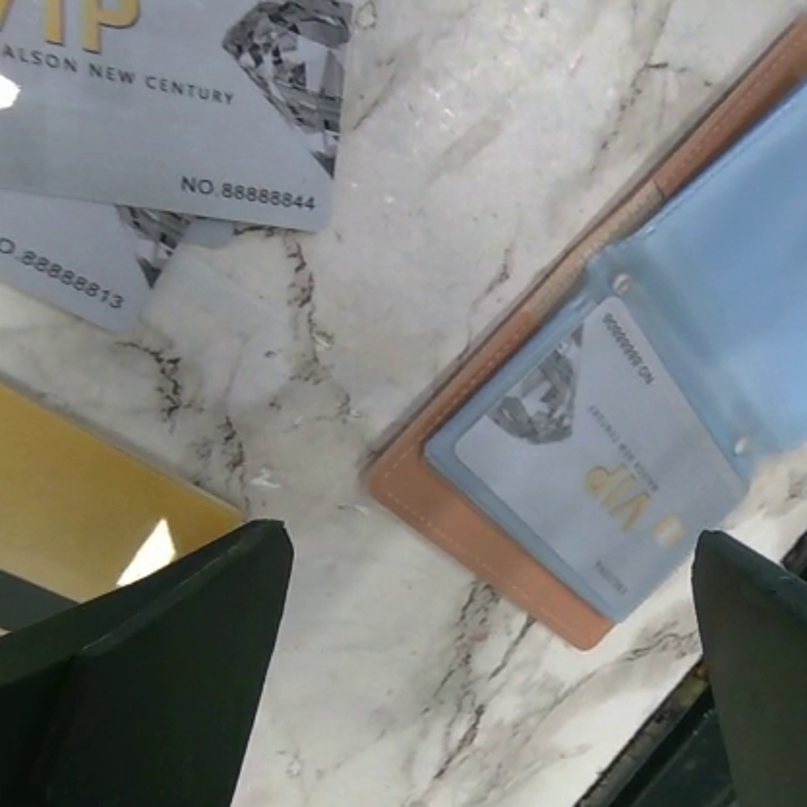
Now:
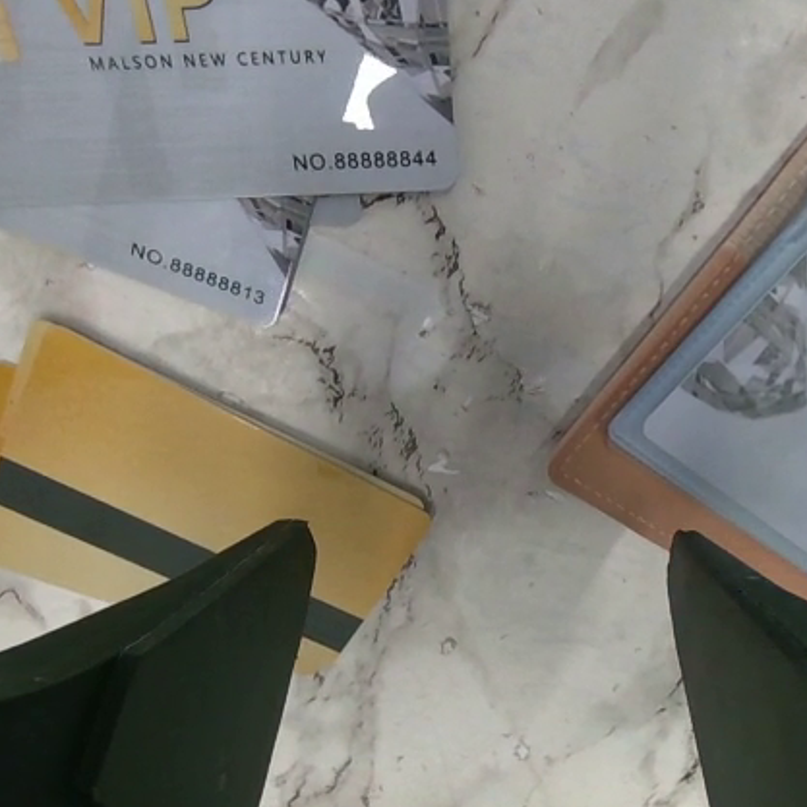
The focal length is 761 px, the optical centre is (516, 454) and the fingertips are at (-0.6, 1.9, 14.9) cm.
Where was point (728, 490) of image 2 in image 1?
[511, 503]
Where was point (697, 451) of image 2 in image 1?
[492, 470]
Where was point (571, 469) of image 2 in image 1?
[387, 484]
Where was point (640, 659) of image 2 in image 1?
[415, 662]
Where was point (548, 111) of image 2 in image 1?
[404, 184]
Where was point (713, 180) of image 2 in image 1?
[516, 259]
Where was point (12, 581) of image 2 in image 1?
out of view
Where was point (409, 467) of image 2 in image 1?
[232, 479]
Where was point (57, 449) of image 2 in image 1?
out of view
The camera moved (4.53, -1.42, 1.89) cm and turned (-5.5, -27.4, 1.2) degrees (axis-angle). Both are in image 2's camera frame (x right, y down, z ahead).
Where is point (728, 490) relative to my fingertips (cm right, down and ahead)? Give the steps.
Match in image 1: (511, 503)
Lens distortion: small
Without the rotation = (511, 503) rotated by (5.5, 27.4, -1.2) degrees = (904, 426)
Shift in x = 904 - 728 = 176 px
Pixels from centre = 904 - 516 = 388 px
Depth = (focal length · move right - pixels from centre · move ahead) / shift = (761 · 4.53 - 388 · 1.89) / 176 = (3447.33 - 733.32) / 176 = 2714.01 / 176 = 15.4 cm
Right of the camera = (x - centre x) · depth / focal length = (728 - 516) · 15.4 / 761 = 4.3 cm
Down from the camera = (y - centre y) · depth / focal length = (490 - 454) · 15.4 / 761 = 0.7 cm
Offset = (right, down, depth) - fingertips = (4.3, 0.7, 15.4) - (-0.6, 1.9, 14.9) = (4.9, -1.2, 0.5) cm
Would the fingertips close on that exact spot? maybe
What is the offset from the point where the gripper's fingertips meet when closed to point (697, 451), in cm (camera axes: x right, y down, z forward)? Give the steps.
Match in image 1: (492, 470)
Lens distortion: small
Without the rotation = (492, 470) rotated by (5.5, 27.4, -1.2) degrees = (881, 389)
Shift in x = 881 - 697 = 184 px
Pixels from centre = 881 - 516 = 365 px
Depth = (focal length · move right - pixels from centre · move ahead) / shift = (761 · 4.53 - 365 · 1.89) / 184 = (3447.33 - 689.85) / 184 = 2757.48 / 184 = 15.0 cm
Right of the camera = (x - centre x) · depth / focal length = (697 - 516) · 15.0 / 761 = 3.6 cm
Down from the camera = (y - centre y) · depth / focal length = (451 - 454) · 15.0 / 761 = -0.1 cm
Offset = (right, down, depth) - fingertips = (3.6, -0.1, 15.0) - (-0.6, 1.9, 14.9) = (4.2, -2.0, 0.1) cm
Would the fingertips close on that exact spot? no
